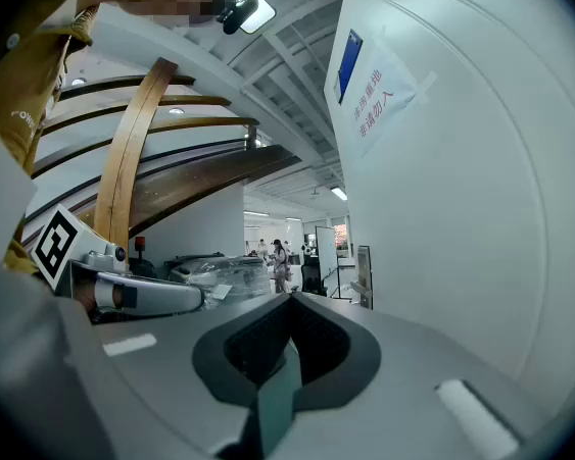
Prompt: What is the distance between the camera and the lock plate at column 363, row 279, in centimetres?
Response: It's roughly 51.9 centimetres from the lens.

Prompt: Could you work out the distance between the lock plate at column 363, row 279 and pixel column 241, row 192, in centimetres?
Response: I get 304.6 centimetres.

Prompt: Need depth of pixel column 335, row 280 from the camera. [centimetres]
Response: It's roughly 311.1 centimetres from the lens.

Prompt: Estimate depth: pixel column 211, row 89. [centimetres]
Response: The depth is 88.1 centimetres.

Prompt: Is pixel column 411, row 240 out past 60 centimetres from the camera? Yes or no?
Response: no

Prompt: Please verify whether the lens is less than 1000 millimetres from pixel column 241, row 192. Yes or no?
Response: no

